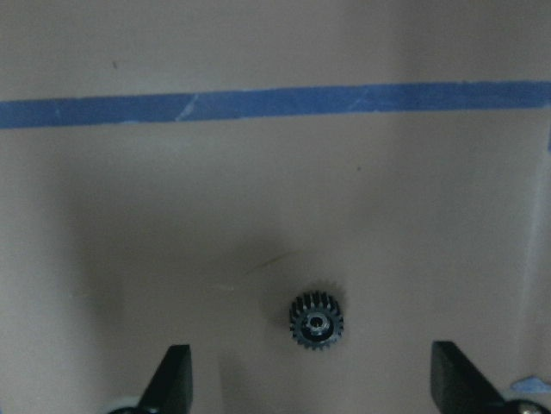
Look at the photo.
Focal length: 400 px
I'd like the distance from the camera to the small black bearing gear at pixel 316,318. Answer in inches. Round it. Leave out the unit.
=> 6
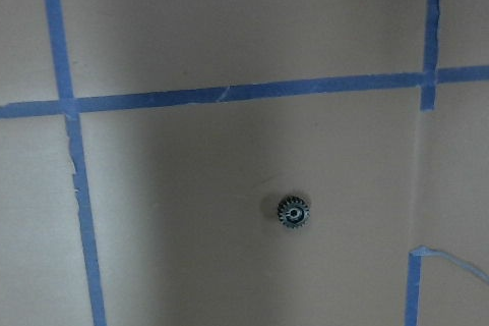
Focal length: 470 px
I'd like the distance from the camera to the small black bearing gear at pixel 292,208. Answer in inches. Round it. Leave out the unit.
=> 13
